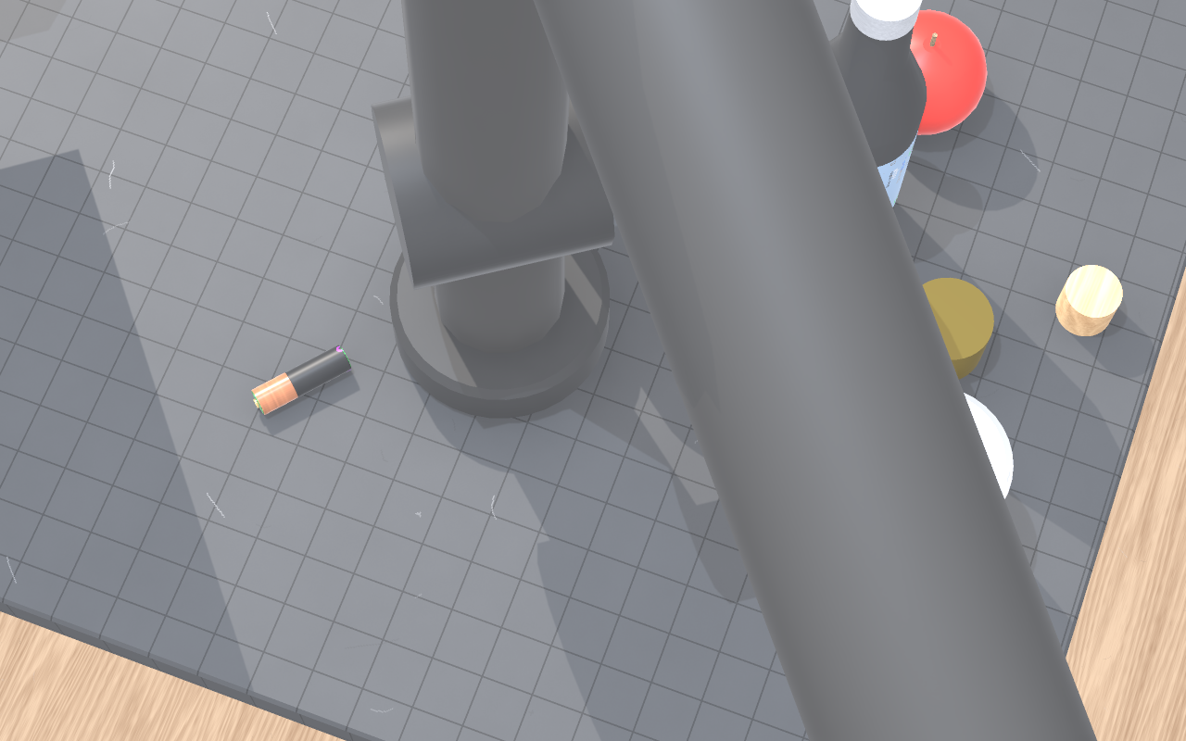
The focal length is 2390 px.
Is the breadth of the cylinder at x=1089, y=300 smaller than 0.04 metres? yes
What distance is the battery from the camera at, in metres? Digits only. 1.20
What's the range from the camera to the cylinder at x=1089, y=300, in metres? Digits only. 1.21
